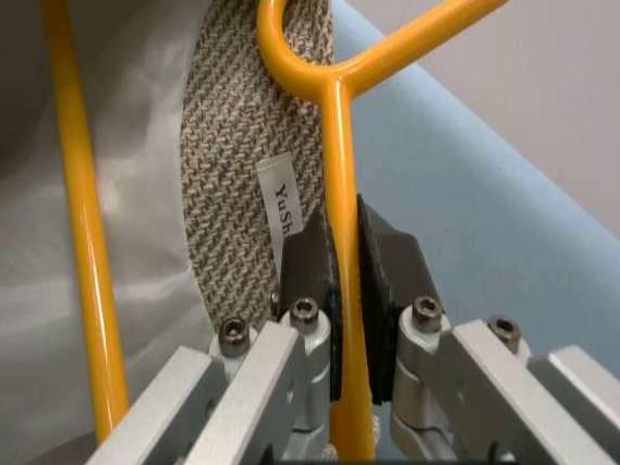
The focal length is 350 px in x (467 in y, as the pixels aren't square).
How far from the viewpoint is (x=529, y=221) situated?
440 millimetres

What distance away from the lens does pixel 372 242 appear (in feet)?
0.360

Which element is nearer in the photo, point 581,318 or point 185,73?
point 185,73

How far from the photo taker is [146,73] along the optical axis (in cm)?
15.0

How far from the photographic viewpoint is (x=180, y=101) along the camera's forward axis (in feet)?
0.492

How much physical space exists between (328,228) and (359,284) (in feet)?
0.056

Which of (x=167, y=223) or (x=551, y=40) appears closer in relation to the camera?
(x=167, y=223)

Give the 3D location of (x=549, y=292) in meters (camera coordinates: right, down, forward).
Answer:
(0.294, 0.055, 0.431)

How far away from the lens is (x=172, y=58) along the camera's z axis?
0.151 m

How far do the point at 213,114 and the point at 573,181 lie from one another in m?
0.577

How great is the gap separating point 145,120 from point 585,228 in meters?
0.511

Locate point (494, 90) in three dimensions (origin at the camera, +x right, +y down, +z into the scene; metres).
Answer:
(0.294, -0.170, 0.562)

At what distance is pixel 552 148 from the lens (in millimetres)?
535

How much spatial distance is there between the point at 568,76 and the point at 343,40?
1.097 feet

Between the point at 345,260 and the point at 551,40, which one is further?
the point at 551,40

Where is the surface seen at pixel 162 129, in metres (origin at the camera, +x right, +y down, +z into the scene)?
(-0.062, -0.033, 0.149)

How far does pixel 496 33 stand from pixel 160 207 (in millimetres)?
586

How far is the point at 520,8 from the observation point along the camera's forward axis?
537mm

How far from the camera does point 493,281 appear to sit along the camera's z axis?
1.496ft

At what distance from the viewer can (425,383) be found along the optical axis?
0.276 ft

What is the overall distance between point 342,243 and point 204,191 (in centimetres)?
6.6

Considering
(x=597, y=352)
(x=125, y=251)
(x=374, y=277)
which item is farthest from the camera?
(x=597, y=352)

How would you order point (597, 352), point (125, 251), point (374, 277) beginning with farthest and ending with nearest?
point (597, 352) → point (125, 251) → point (374, 277)
